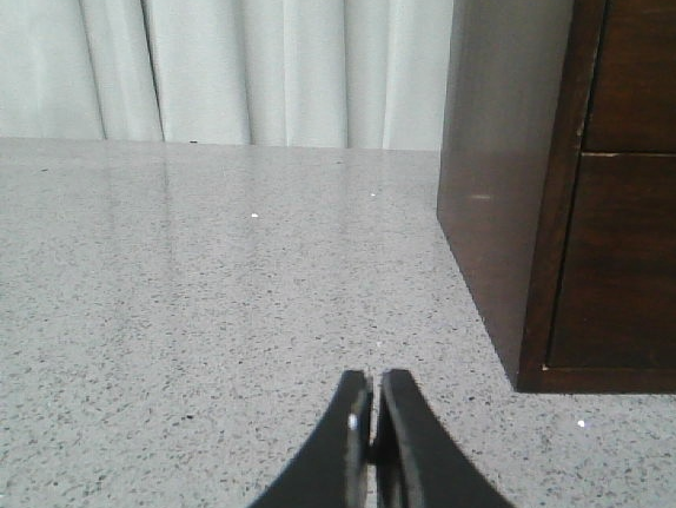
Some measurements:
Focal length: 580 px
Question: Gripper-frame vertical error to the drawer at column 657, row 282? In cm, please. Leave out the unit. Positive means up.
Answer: -3.3

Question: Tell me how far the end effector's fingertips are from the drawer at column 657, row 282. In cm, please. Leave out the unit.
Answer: 18.8

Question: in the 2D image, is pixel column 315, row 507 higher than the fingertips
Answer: no

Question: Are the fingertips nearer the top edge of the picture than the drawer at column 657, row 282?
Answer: no

